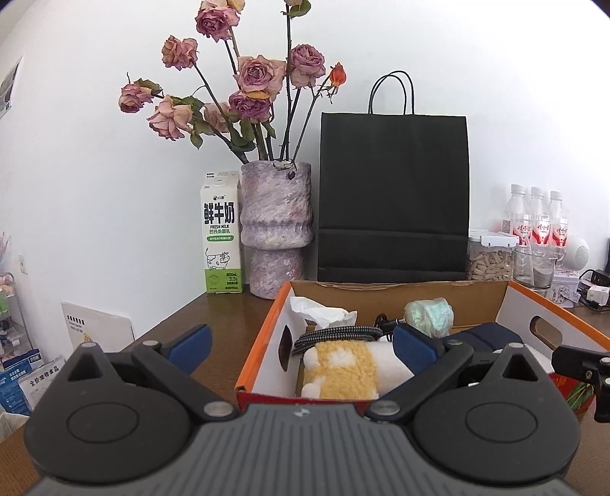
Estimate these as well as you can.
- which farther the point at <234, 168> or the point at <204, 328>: The point at <234, 168>
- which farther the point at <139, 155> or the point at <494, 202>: The point at <139, 155>
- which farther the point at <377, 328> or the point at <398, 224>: The point at <398, 224>
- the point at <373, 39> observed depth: 478mm
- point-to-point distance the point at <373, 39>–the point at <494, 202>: 442mm
